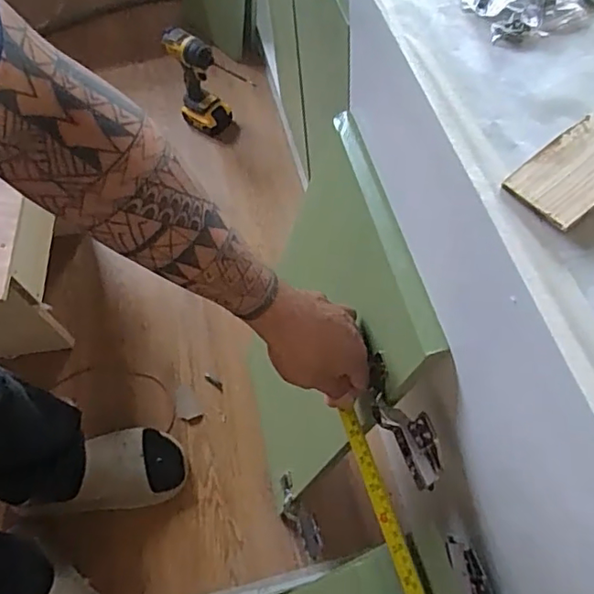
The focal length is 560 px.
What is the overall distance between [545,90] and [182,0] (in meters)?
1.584

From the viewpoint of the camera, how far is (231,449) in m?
1.020

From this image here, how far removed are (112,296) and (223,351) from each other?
0.931 feet

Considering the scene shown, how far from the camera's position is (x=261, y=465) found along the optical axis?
100.4cm

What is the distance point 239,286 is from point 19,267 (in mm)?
648

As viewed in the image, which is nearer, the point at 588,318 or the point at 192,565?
the point at 588,318

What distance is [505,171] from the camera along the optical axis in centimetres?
32.5

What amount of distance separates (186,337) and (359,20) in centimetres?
77.9

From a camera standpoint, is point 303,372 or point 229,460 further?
point 229,460

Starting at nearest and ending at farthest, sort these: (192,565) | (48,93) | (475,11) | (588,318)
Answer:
(588,318), (48,93), (475,11), (192,565)

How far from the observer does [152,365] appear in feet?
3.635

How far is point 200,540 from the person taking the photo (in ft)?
3.143

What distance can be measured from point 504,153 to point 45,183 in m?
0.289

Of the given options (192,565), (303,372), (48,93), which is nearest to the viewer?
(48,93)

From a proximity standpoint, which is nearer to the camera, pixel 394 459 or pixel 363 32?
pixel 363 32

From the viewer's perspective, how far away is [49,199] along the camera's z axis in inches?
14.26

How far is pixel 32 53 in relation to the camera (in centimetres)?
29.7

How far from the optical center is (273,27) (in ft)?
3.901

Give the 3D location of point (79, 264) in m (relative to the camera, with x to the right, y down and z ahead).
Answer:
(-0.470, -0.074, 1.201)

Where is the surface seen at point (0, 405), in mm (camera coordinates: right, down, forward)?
(-363, 129, 698)

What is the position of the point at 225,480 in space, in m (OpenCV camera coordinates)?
(-0.124, 0.314, 1.000)

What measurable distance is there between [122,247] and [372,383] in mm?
287

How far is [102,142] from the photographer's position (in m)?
0.339
